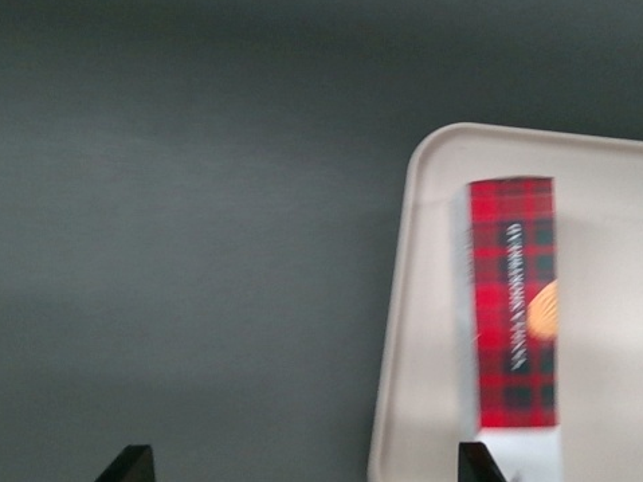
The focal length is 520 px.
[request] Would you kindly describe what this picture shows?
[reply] The picture shows a long, narrow box with a red and black plaid pattern and a white end lying in a pale tray on a dark grey surface, with two black gripper fingertips at the bottom edge.
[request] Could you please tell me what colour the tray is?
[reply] The tray is off-white.
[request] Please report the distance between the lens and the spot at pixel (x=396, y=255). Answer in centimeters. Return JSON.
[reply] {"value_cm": 35.2}
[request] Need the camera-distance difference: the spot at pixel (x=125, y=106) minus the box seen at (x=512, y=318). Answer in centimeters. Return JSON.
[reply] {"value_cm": 14.1}
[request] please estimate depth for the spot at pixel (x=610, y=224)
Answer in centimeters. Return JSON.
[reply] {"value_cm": 33.4}
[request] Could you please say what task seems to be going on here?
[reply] The gripper seems to be either picking up an item or placing one, though the photo alone doesn't show which.
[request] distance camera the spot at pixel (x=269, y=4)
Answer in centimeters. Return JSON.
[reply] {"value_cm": 36.7}
